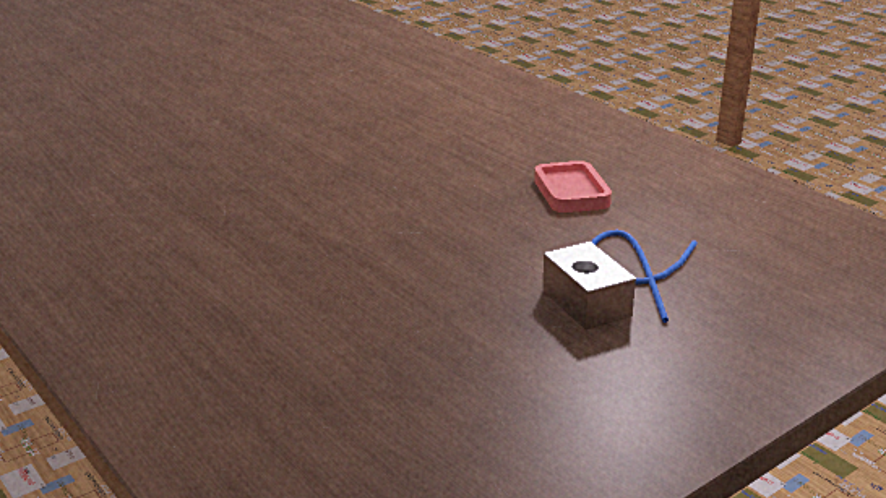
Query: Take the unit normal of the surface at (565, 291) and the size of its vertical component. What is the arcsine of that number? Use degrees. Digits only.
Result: 0
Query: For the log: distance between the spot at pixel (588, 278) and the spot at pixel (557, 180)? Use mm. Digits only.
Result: 275
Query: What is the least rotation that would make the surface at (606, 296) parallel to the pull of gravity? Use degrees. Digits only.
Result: 1
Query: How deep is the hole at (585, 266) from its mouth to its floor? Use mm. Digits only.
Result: 10
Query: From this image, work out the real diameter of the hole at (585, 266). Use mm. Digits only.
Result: 25
